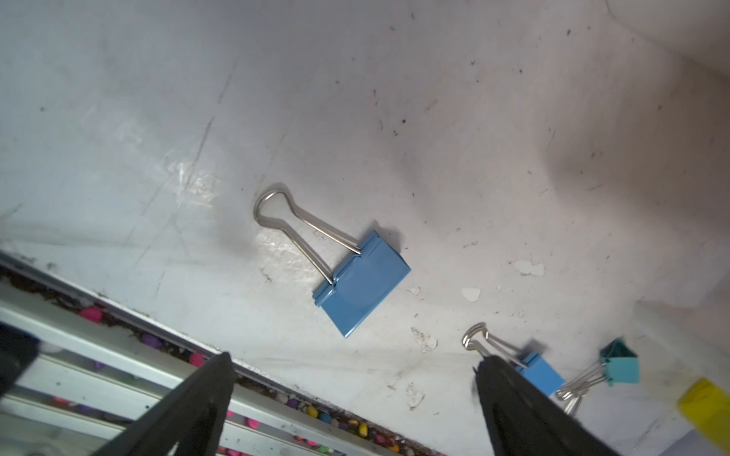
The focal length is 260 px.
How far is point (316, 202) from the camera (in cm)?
12.9
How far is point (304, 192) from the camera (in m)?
0.126
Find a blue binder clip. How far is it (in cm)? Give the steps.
Pixel: (351, 292)
Opposite edges: (276, 188), (378, 303)
Apparent size = √((378 - 276)² + (303 - 188)²) = 154 px
True size ≈ 7.9 cm
Depth = focal length · true size / apparent size = 260 · 7.9 / 154 = 13.3 cm
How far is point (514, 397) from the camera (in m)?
0.076
